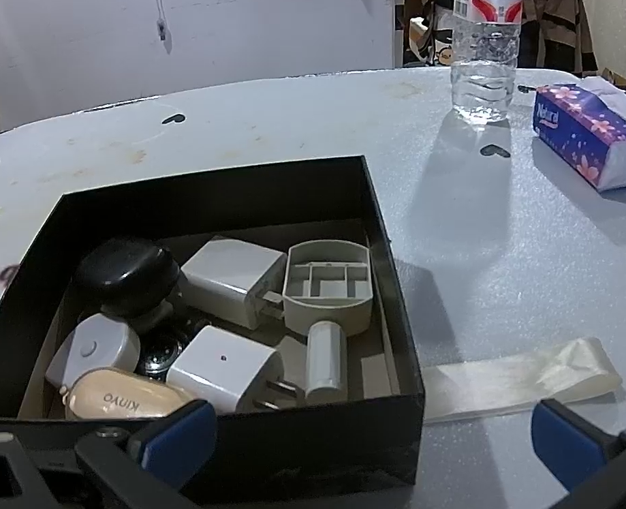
[request] From this vantage point, how far off is the black oval case at column 129, row 276? Reply in plain English.
[reply] 25.5 cm or so.
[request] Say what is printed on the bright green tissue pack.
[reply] The tissue pack is purple-blue rather than green, and it has the word "Natural" and pink flowers on it.
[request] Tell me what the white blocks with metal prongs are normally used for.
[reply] Charging electronic devices
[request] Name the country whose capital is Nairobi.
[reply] Nairobi is the capital of Kenya.
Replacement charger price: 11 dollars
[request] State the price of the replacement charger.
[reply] The replacement charger costs 11 dollars.
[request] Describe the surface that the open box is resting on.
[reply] A white tabletop
[request] depth from camera for the pale plastic strip at column 524, row 375
Reply in plain English.
[reply] Roughly 23.4 cm from the viewpoint.
